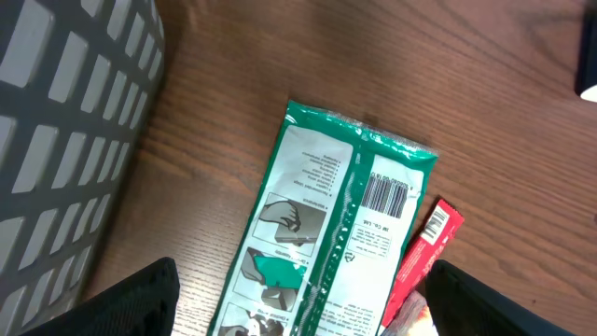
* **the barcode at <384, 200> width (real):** 1.4 inches
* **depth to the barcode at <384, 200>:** 10.1 inches
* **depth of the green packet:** 9.8 inches
